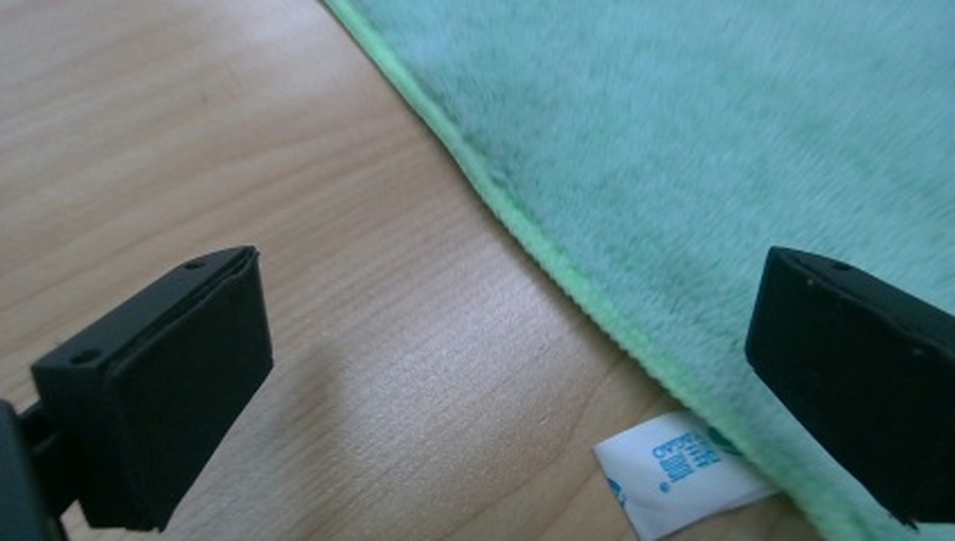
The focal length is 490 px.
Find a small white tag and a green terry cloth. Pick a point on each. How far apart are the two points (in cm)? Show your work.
Small white tag: pixel (681, 476), depth ≈ 10.3 cm
Green terry cloth: pixel (674, 134), depth ≈ 14.3 cm
Gap across the image ≈ 8.5 cm
Depth gap = 14.3 - 10.3 = 4.0 cm
Straight-line distance = √(gap across the image² + depth gap²) = √(8.5² + 4.0²) = 9.4 cm
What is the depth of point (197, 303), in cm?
6.8
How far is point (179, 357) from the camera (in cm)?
6.3
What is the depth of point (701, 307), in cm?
11.9
